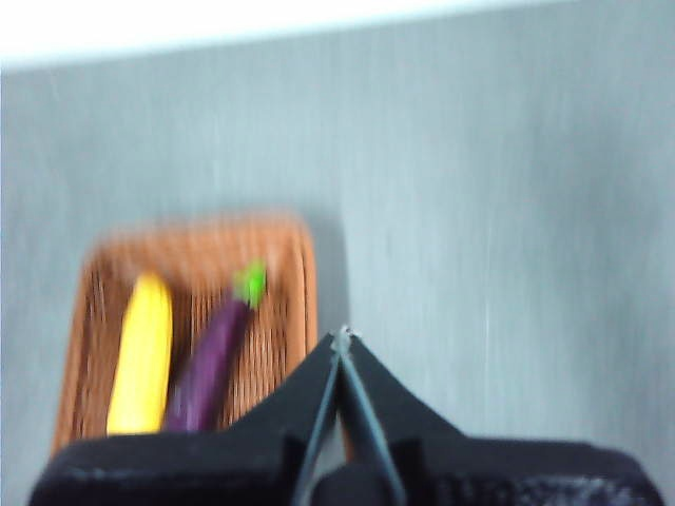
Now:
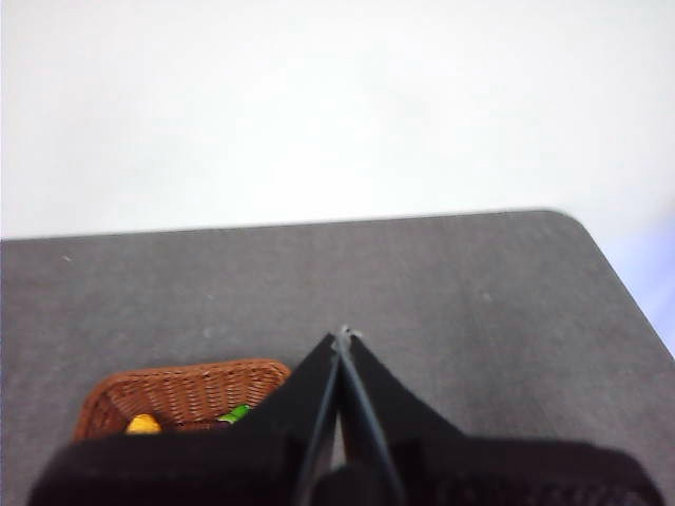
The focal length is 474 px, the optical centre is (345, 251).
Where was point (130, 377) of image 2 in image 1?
[130, 242]
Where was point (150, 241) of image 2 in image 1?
[145, 63]
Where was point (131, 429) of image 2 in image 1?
[139, 297]
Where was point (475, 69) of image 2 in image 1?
out of view
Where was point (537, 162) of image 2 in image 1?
out of view
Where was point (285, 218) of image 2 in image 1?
[305, 24]
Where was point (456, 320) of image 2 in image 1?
[520, 160]
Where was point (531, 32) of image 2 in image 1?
out of view
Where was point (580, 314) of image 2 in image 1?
out of view
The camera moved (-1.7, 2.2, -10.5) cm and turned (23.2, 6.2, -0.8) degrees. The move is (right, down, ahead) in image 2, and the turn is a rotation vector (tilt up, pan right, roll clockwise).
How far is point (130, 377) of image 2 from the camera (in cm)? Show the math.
Same point in image 1: (130, 242)
Lens distortion: small
With the camera's turn undone = (130, 242) rotated by (-23.2, -6.2, 0.8) degrees = (42, 446)
Shift in x = 42 - 130 = -88 px
Pixels from centre = 42 - 345 = -303 px
Depth = (focal length * move right - pixels from centre * move ahead) / shift = (474 * (-1.7) - (-303) * (-10.5)) / (-88) = (-805.8 - 3181.5) / (-88) = -3987.3 / (-88) = 45.3 cm
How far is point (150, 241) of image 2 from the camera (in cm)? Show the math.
Same point in image 1: (145, 63)
Lens distortion: small
With the camera's turn undone = (145, 63) rotated by (-23.2, -6.2, 0.8) degrees = (100, 257)
Shift in x = 100 - 150 = -50 px
Pixels from centre = 100 - 345 = -245 px
Depth = (focal length * move right - pixels from centre * move ahead) / shift = (474 * (-1.7) - (-245) * (-10.5)) / (-50) = (-805.8 - 2572.5) / (-50) = -3378.3 / (-50) = 67.6 cm
